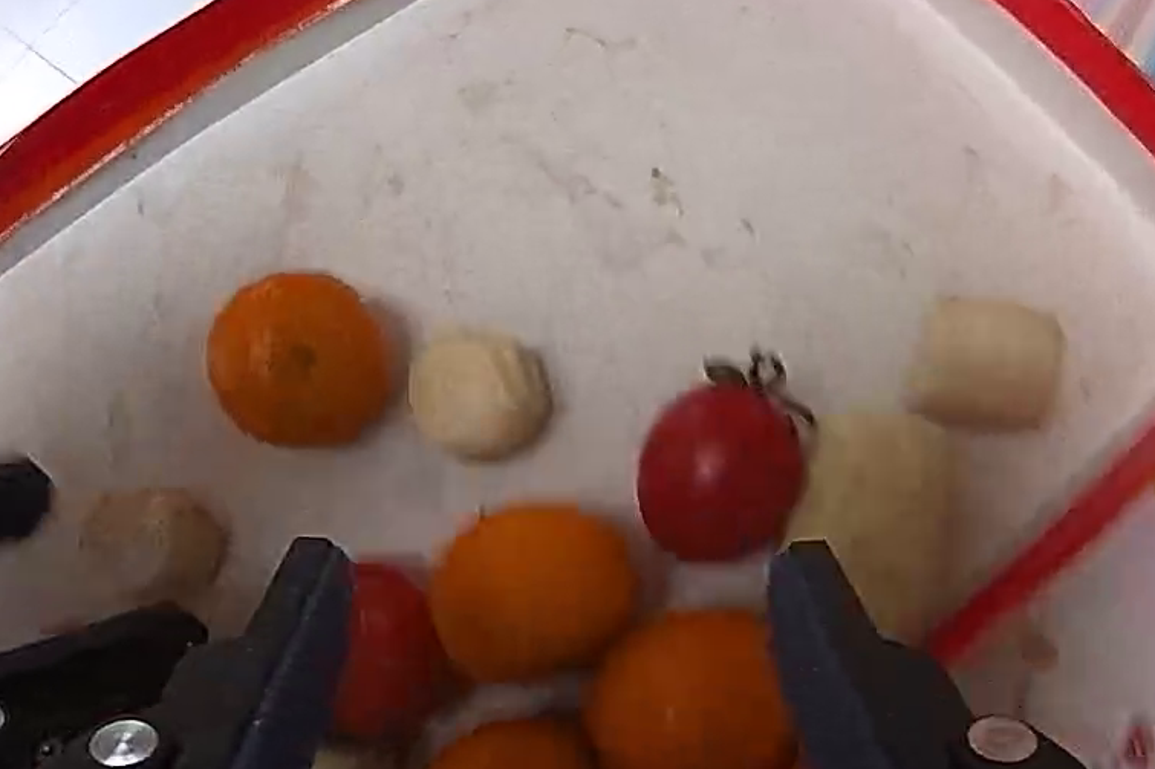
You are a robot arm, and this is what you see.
**Quick check: is the red tomato seen at (x=721, y=462) narrow enough for fingers that open to 1 cm? True or false?**
false

**Quick one: in the image, is the red-rimmed white tray seen at (x=669, y=81) down or up from the red tomato seen at (x=721, y=462)?**
up

